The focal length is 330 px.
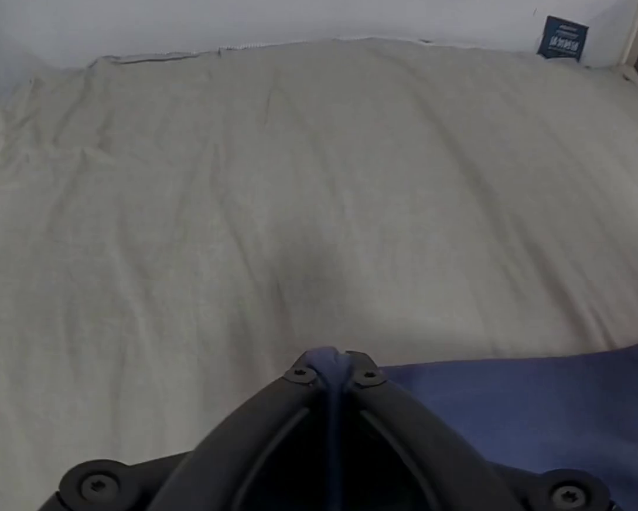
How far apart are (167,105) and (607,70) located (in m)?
1.213

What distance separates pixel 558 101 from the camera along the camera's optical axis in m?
0.473

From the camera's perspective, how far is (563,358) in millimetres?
207

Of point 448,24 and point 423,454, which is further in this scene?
point 448,24

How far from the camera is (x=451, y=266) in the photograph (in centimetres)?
26.6

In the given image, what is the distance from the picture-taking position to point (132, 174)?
340mm

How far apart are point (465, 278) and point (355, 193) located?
0.132 meters

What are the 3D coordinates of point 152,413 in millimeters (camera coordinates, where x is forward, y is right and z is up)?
(198, -114, -111)

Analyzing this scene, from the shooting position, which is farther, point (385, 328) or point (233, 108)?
point (233, 108)

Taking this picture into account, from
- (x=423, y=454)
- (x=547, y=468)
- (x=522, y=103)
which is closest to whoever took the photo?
(x=423, y=454)

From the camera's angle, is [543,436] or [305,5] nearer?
[543,436]

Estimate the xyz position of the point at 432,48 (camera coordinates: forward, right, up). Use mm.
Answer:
(616, 252, 455)

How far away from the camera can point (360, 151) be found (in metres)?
0.362

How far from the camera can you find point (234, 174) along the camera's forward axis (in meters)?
0.338

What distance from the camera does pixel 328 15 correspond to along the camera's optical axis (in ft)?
2.123

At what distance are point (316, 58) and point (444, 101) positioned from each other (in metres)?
0.266

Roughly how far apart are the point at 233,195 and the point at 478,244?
0.237 m

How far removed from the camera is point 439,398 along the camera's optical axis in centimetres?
19.7

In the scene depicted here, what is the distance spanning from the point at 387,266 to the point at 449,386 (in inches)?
4.25

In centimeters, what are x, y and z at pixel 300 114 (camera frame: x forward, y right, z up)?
(41.4, -2.6, 18.6)

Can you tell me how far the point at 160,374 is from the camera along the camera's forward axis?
214 millimetres

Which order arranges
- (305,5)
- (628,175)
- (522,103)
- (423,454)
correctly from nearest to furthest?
(423,454), (628,175), (522,103), (305,5)

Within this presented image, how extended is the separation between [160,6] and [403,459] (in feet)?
2.990
